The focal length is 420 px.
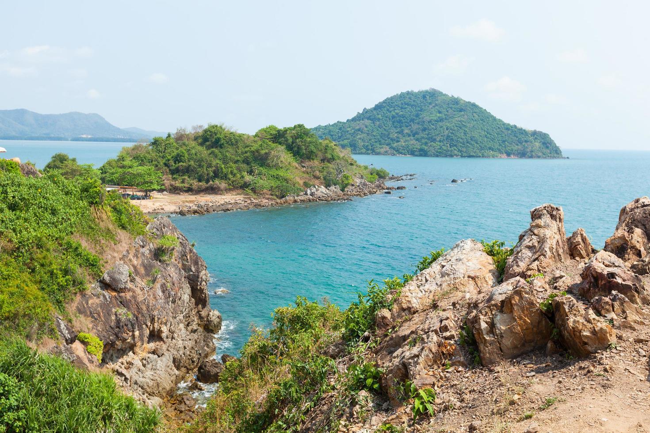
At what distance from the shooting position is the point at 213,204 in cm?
6544

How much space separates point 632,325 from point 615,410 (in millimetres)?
2210

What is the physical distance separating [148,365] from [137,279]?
416 centimetres

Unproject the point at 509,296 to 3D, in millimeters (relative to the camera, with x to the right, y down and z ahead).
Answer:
(3766, 1641, 8539)

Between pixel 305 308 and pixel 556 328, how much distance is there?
30.3 feet

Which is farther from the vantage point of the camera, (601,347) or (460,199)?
(460,199)

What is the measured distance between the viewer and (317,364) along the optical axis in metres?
9.88

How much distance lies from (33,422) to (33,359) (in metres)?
2.05

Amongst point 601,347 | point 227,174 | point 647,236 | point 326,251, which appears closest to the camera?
point 601,347

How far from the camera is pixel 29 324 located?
15.4 m

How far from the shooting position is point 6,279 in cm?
1605

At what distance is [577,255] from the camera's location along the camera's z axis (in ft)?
38.6

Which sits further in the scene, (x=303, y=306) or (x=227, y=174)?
(x=227, y=174)

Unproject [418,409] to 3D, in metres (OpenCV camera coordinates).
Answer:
(1.72, 3.53, 7.63)

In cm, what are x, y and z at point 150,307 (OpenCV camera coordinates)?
(-868, 451, 2072)

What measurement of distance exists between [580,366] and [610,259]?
3.58 metres

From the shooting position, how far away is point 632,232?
11.6 m

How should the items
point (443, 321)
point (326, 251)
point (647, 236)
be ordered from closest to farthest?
point (443, 321), point (647, 236), point (326, 251)

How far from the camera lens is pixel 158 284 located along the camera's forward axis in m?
22.0

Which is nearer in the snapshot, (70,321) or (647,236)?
(647,236)

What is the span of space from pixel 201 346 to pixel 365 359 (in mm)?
16403

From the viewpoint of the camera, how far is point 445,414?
24.7 feet

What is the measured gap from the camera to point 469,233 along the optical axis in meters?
49.3
